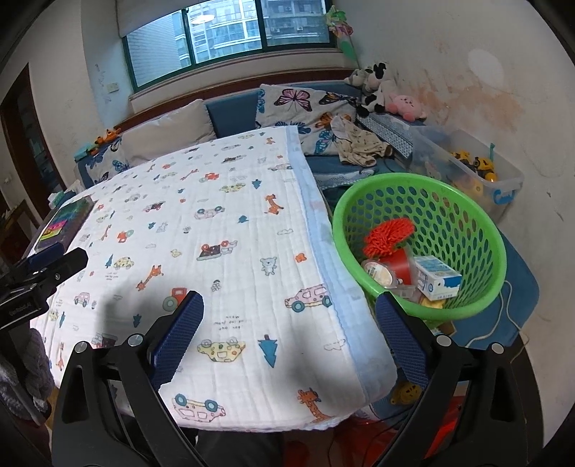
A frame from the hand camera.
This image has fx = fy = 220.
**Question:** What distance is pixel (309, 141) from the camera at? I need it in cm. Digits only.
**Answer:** 109.9

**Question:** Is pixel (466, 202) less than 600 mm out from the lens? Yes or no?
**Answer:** yes

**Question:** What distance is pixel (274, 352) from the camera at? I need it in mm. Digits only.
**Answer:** 179

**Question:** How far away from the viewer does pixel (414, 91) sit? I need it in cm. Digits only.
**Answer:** 89.9

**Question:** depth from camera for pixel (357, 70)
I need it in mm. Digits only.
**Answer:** 1092

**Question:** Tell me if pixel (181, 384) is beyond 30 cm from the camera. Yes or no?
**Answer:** no

